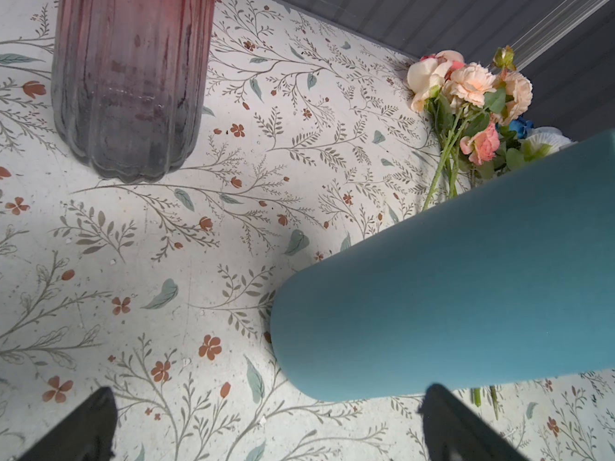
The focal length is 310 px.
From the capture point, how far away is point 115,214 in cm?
21.6

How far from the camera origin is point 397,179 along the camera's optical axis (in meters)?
0.43

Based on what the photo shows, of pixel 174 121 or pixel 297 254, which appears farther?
pixel 297 254

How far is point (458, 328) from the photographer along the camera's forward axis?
0.446 feet

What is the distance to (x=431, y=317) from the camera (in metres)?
0.14

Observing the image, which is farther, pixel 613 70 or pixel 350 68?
pixel 613 70

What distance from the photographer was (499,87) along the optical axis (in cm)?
51.2

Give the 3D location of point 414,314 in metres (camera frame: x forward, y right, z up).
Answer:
(0.147, 0.047, -0.035)

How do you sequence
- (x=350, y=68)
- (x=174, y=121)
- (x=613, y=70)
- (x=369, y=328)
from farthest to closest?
(x=613, y=70)
(x=350, y=68)
(x=174, y=121)
(x=369, y=328)

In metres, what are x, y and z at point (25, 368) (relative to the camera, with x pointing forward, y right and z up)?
(0.159, -0.161, -0.074)

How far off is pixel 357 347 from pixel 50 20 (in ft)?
1.15

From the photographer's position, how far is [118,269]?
204 mm

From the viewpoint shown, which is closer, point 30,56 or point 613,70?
point 30,56

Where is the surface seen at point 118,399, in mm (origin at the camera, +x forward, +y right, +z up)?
(179, -116, -97)

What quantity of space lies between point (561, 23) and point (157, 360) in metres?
0.87

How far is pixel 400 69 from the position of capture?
0.57 metres

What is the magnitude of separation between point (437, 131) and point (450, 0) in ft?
0.76

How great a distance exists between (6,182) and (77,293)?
87mm

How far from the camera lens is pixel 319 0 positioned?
506 millimetres

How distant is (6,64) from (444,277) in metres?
0.33

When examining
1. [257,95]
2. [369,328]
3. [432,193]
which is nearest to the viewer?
[369,328]

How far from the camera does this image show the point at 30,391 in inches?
6.19

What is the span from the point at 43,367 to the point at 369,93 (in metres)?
0.48
